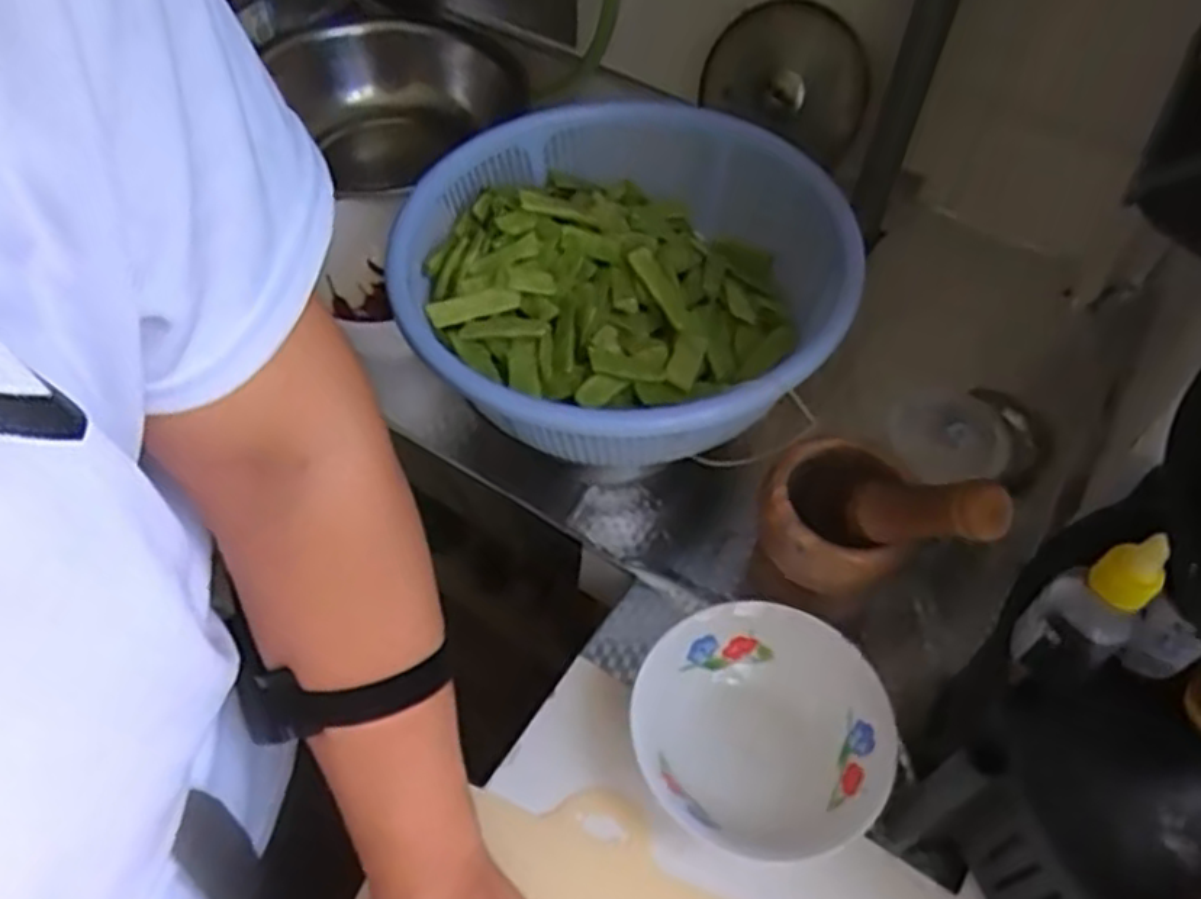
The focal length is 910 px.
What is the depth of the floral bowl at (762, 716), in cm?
56.7
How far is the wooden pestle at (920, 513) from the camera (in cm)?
51.8
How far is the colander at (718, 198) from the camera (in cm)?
61.1
